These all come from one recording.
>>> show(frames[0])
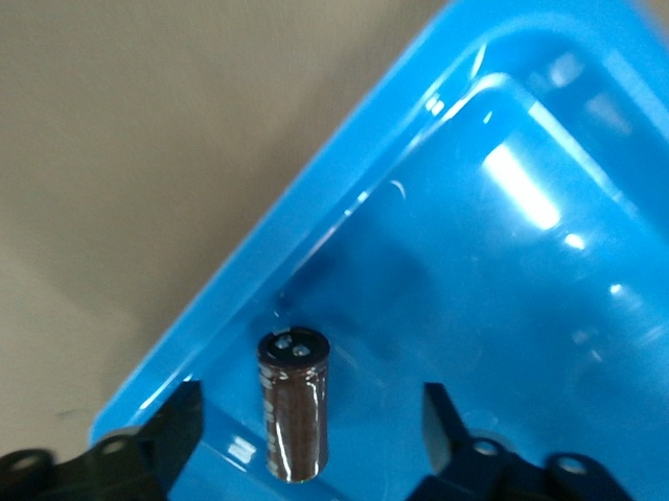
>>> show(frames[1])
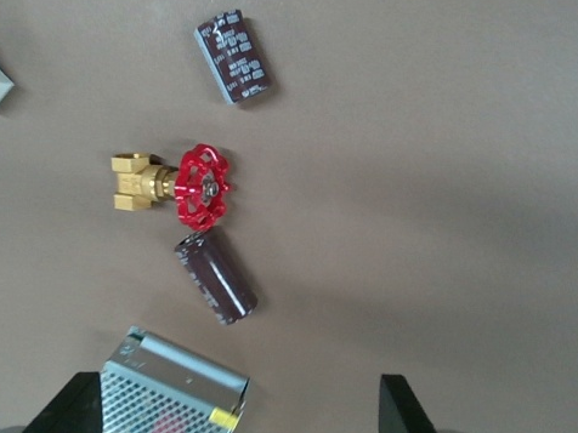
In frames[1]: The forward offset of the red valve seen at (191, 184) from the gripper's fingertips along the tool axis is 0.113 m.
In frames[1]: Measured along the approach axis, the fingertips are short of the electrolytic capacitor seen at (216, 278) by 0.143 m.
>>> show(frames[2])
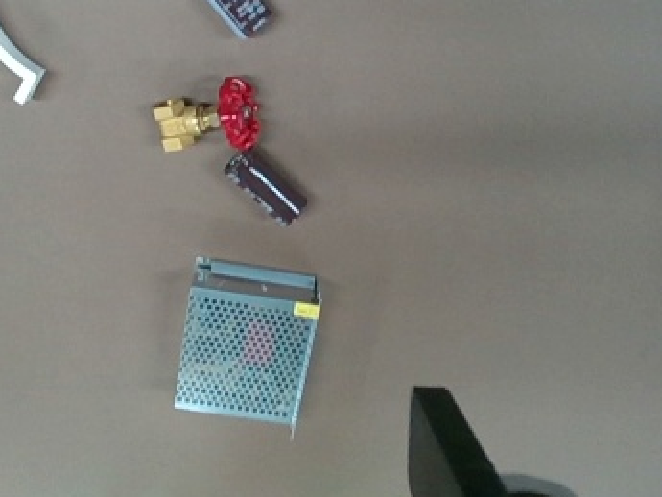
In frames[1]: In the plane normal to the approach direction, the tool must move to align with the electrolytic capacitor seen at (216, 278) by 0.024 m to the left and 0.013 m up.
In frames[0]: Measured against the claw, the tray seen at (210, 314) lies left.
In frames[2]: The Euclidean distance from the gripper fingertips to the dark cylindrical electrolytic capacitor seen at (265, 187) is 0.385 m.
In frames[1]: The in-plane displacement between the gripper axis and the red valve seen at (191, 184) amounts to 0.035 m to the left and 0.074 m up.
